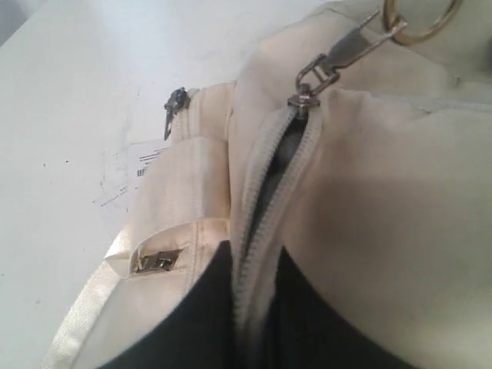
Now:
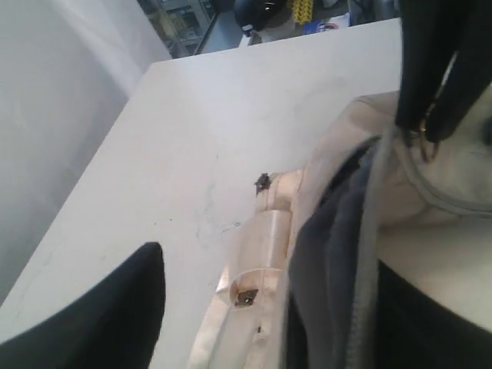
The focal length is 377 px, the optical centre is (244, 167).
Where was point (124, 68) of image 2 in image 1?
out of view
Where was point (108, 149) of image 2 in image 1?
out of view
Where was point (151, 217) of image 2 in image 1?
[35, 155]
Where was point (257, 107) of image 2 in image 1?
[191, 43]
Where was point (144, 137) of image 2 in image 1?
[41, 62]
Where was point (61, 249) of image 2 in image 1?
out of view
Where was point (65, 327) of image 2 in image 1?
on the gripper
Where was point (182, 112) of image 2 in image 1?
[96, 39]
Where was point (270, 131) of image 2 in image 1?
[205, 70]
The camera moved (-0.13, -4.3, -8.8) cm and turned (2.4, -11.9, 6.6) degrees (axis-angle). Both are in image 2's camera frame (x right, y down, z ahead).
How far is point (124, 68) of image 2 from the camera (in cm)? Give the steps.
In image 1: out of view, so can't triangulate
Depth ≈ 82.9 cm
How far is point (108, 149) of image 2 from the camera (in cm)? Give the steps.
In image 1: out of view, so can't triangulate
Depth ≈ 68.7 cm
